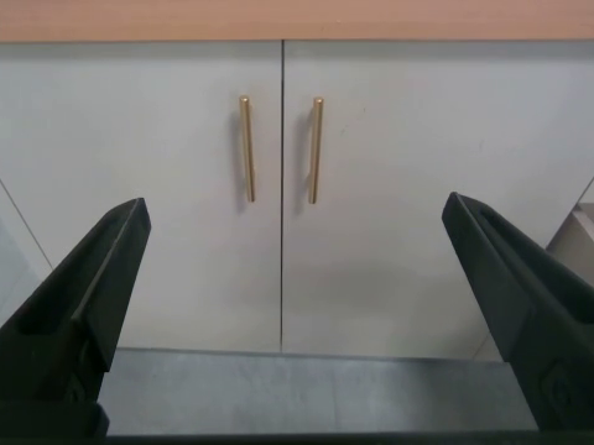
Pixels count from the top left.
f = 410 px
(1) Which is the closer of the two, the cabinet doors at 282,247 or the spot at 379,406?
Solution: The cabinet doors at 282,247
